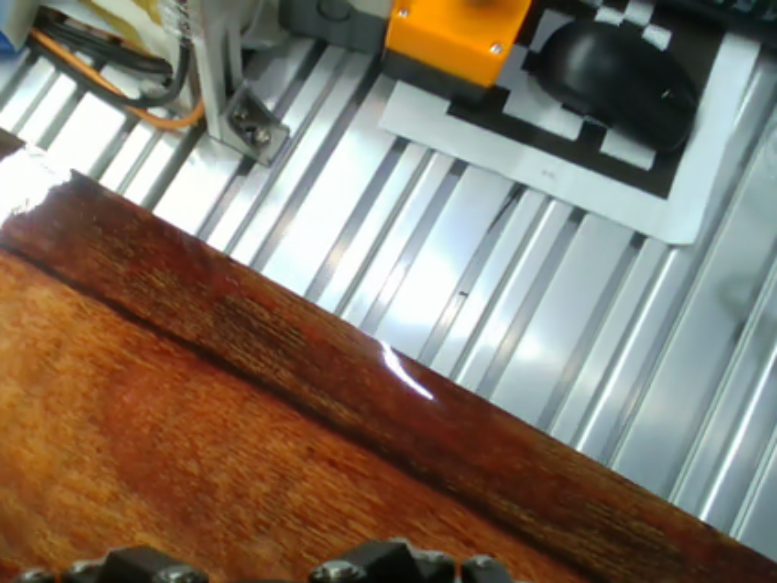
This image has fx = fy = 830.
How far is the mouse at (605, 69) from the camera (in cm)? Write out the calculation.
Physical span ≈ 10.1 cm
Opposite edges: (547, 40), (693, 113)
Apparent span = sqrt((693 - 547)^2 + (113 - 40)^2) = 163 px
Depth = focal length * physical span / apparent span = 830 * 10.1 / 163 = 51.4 cm
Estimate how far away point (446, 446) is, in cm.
49.1
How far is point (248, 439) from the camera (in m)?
0.491
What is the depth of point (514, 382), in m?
0.503
